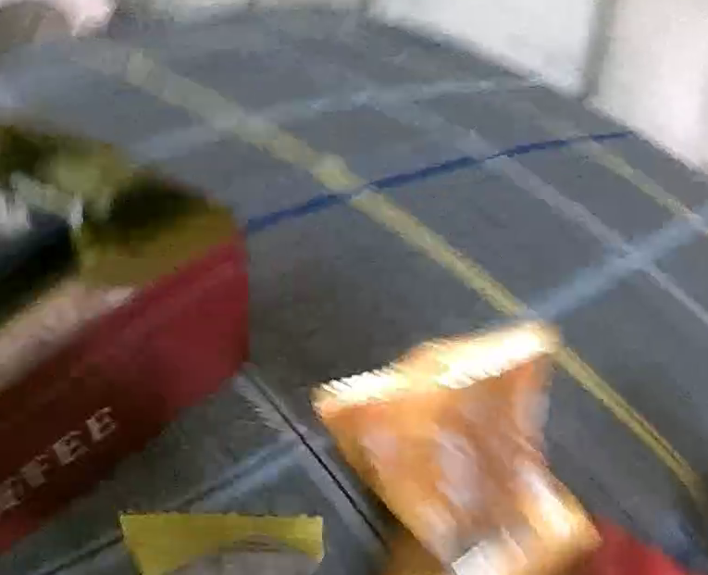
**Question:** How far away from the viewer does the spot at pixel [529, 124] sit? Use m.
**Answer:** 0.396

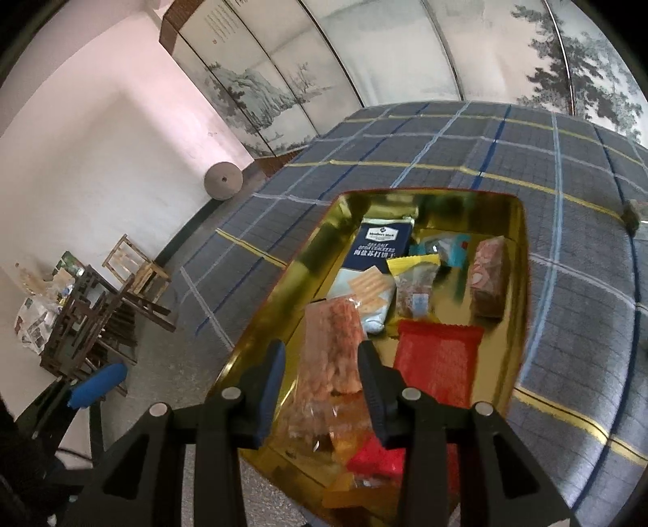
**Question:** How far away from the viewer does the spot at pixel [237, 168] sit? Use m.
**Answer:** 2.648

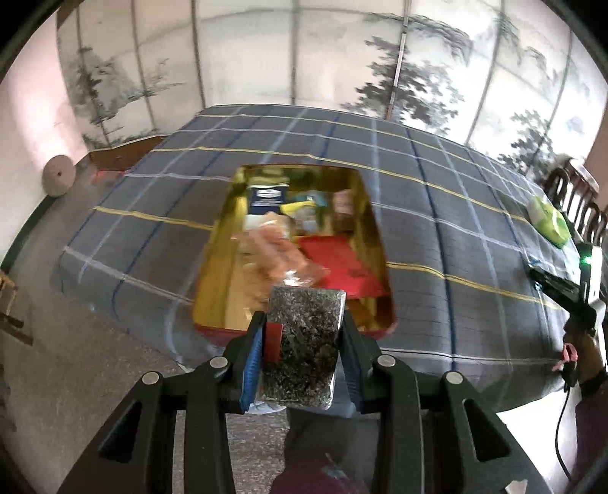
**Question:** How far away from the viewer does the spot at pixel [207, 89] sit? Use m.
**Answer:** 0.942

